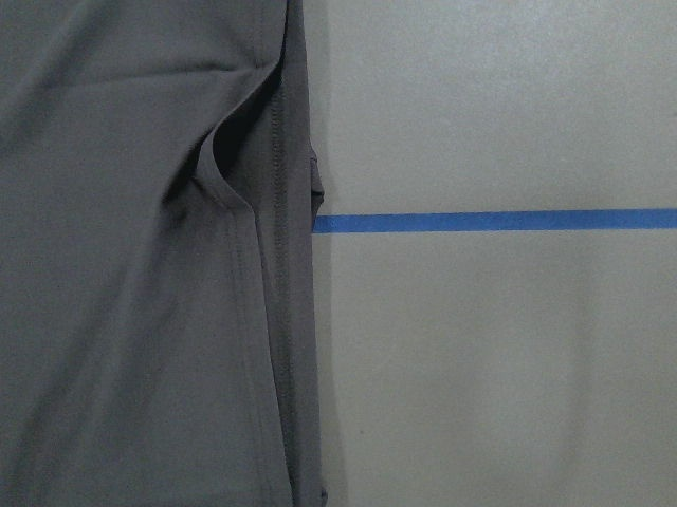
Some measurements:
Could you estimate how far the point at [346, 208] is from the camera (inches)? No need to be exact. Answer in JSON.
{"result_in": 11}

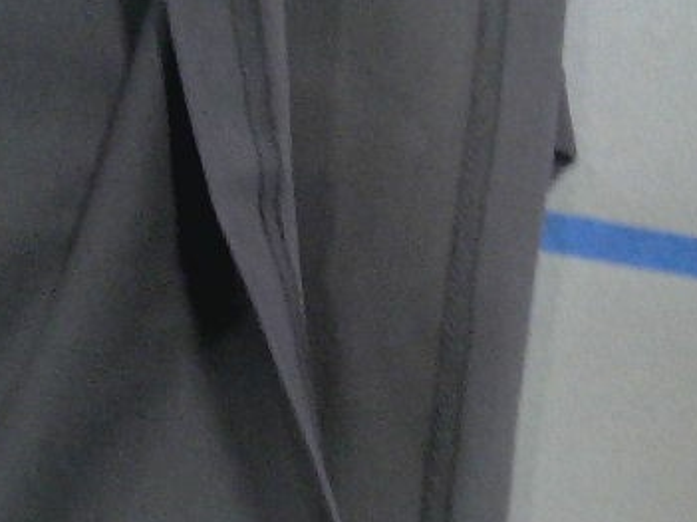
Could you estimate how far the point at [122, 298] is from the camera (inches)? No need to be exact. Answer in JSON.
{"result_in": 8}

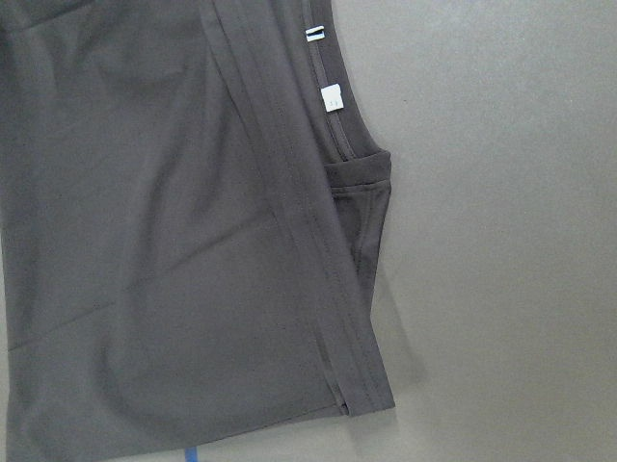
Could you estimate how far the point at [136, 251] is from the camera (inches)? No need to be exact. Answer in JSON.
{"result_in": 14}

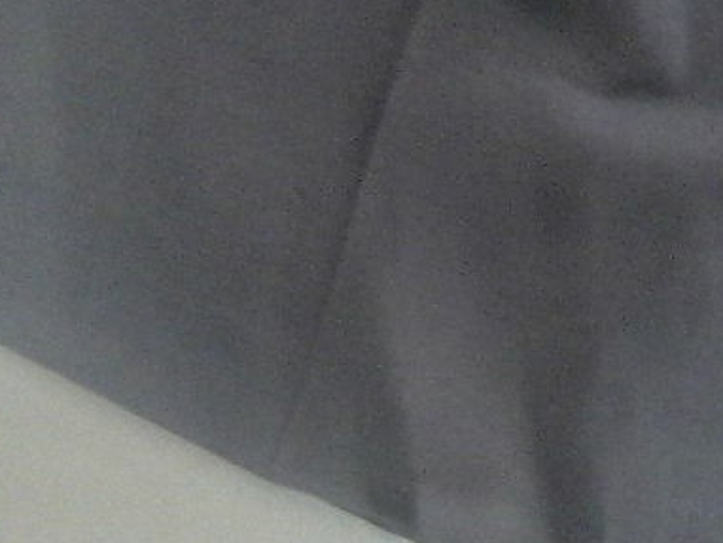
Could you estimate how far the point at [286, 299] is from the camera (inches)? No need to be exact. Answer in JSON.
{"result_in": 8}

